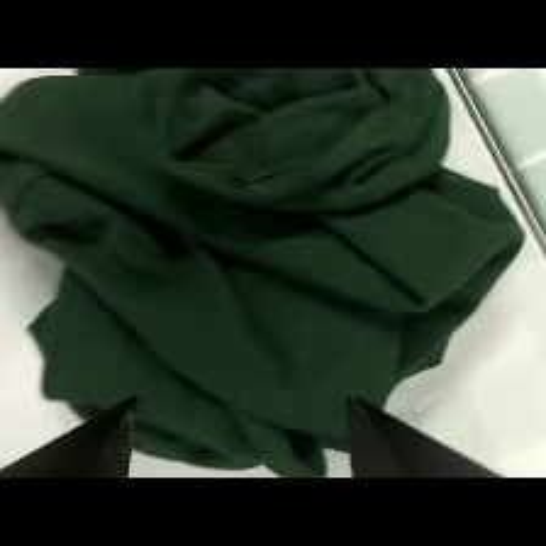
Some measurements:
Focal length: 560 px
(1) How far away does the surface at column 164, row 218 sit from the point where this was shot in cm? Tell me briefly.
Solution: The camera is 29.3 cm from the surface at column 164, row 218.
(2) The surface at column 98, row 461 to the surface at column 181, row 320, how far in cm? Tell me briefly.
Solution: Around 14.7 cm.
(3) Please compute the straight-line distance between the surface at column 452, row 403 and the surface at column 391, row 191. Use cm. Tell me briefly.
Solution: 11.5 cm or so.
(4) Can you tell how far the surface at column 181, row 320 is from the camera in cm? Tell me briefly.
Solution: About 29.4 cm.
(5) Out of the surface at column 452, row 403 and the surface at column 98, row 461, which one is the farther away? Tell me briefly.
Solution: It would be the surface at column 452, row 403.
(6) Estimate the camera's range to the surface at column 64, row 396. Use cm. Tell me briefly.
Solution: I'd estimate 29.5 cm.
(7) Estimate depth: the surface at column 257, row 132. Use cm. Tell me briefly.
Solution: It's about 28.9 cm away.
